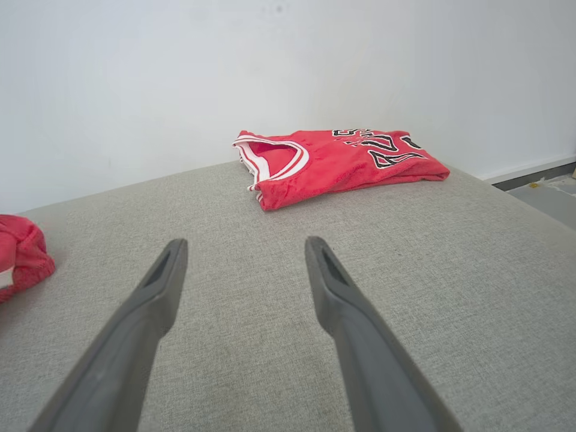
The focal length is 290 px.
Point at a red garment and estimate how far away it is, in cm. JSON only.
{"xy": [305, 164], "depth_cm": 32.7}
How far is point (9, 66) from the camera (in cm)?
46.9
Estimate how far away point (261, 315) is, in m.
0.207
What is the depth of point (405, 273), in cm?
22.0
